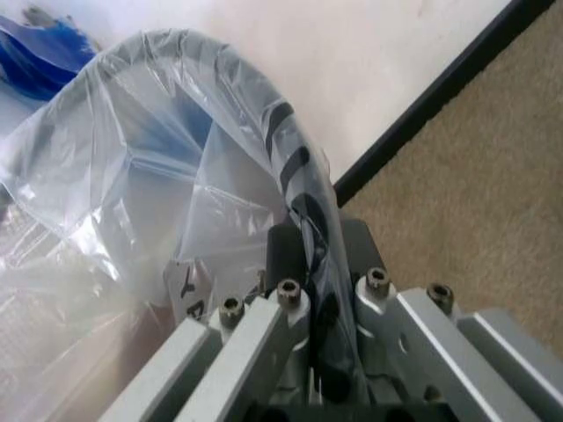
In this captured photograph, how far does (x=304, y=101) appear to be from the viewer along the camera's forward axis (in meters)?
0.417

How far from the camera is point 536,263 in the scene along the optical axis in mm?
356

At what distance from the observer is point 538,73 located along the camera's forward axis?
39.8 cm

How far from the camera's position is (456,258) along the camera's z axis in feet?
1.367

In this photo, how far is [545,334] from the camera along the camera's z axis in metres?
0.331

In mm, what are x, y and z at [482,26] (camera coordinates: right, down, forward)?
(296, -205, 411)

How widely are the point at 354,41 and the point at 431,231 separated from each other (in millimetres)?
248

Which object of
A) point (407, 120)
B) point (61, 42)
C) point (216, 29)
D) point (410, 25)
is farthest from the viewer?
point (407, 120)

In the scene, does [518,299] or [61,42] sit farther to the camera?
[518,299]

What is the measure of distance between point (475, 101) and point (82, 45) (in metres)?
0.533

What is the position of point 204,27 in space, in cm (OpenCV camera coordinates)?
(-8.7, -16.2, 32.9)

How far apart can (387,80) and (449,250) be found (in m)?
0.213

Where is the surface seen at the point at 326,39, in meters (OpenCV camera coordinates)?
(0.062, -0.171, 0.371)

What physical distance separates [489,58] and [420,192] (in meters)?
0.184

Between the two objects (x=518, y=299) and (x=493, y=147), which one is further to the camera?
(x=493, y=147)

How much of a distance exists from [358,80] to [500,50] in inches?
9.03

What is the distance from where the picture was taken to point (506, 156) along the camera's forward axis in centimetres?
40.3

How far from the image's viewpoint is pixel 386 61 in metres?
0.409

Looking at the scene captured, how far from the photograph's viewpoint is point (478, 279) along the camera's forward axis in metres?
0.393

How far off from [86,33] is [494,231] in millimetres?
538

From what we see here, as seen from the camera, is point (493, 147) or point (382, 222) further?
point (382, 222)

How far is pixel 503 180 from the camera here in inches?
15.72

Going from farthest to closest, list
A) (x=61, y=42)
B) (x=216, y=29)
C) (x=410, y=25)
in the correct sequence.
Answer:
1. (x=410, y=25)
2. (x=216, y=29)
3. (x=61, y=42)
